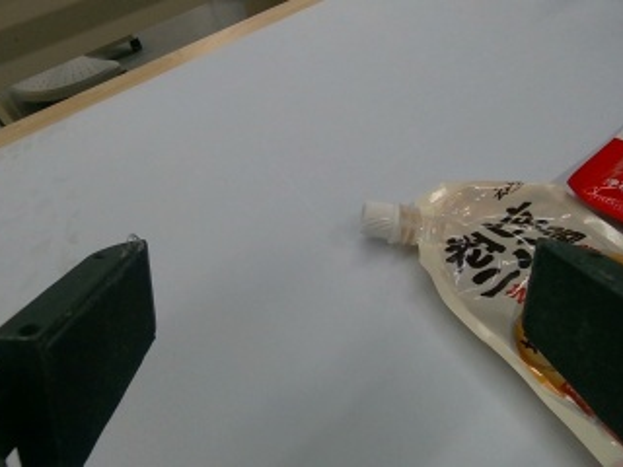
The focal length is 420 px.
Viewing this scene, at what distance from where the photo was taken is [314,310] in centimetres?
19.8

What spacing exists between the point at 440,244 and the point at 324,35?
0.28 metres

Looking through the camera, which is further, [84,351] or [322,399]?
[322,399]

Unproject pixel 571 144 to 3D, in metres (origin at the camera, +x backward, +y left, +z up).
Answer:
(-0.251, -0.150, 0.051)

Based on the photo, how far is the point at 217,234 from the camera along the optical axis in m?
0.24

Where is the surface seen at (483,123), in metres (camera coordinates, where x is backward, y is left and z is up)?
(-0.275, -0.110, 0.070)

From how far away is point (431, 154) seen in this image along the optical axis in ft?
0.86

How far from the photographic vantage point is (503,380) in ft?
0.55

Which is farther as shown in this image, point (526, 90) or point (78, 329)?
point (526, 90)

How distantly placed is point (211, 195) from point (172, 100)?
139 millimetres

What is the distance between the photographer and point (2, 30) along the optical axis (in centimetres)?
108.7

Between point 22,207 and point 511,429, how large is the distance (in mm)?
312

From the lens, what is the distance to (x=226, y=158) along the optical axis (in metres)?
0.29

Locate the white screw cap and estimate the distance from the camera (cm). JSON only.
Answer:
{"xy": [384, 218], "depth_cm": 20.4}

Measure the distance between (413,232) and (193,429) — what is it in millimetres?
130

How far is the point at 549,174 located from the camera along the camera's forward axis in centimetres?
23.7

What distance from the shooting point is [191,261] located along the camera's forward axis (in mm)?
228
